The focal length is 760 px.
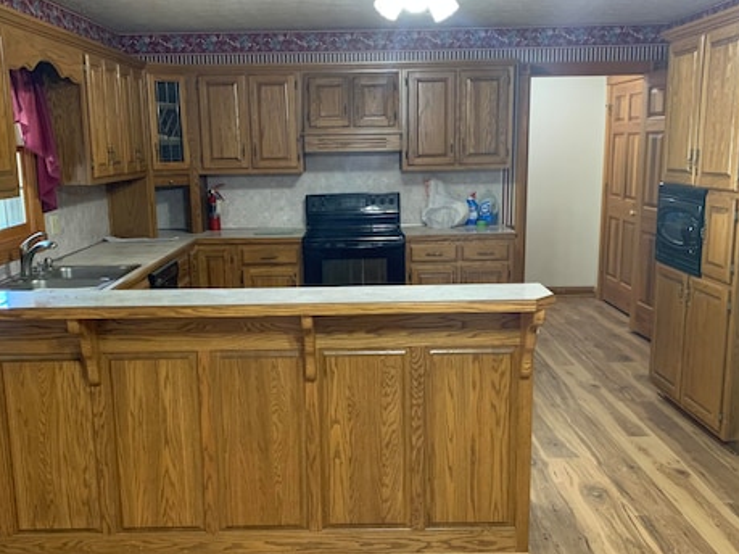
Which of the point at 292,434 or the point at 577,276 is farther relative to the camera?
the point at 577,276

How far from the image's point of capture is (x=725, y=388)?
3.80 m

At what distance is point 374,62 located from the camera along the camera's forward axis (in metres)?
5.66

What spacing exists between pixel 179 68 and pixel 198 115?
35 centimetres

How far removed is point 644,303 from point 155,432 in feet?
14.4

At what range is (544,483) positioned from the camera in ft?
11.4

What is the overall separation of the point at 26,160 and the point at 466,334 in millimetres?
2719

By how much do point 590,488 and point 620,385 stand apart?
1583mm

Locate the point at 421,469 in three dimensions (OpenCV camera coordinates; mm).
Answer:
(192, 718, 2801)

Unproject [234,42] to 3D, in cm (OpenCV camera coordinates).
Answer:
(-101, -174, 568)

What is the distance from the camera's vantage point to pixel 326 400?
2.76 m

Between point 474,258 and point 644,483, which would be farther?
point 474,258

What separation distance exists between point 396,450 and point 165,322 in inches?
38.0

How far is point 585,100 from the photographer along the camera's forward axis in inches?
287

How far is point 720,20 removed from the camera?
3.78 meters

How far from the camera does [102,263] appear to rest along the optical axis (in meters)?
4.20

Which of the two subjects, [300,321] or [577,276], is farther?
[577,276]

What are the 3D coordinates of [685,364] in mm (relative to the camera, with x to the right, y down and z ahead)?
(1739, 486, 4211)

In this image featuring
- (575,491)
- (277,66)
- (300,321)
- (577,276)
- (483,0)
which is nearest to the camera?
(300,321)

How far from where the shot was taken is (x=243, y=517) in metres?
2.82

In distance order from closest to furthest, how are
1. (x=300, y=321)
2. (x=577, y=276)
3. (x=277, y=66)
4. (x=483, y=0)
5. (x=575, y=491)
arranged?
(x=300, y=321) < (x=575, y=491) < (x=483, y=0) < (x=277, y=66) < (x=577, y=276)

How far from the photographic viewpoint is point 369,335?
272 centimetres

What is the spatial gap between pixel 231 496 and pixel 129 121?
3000mm
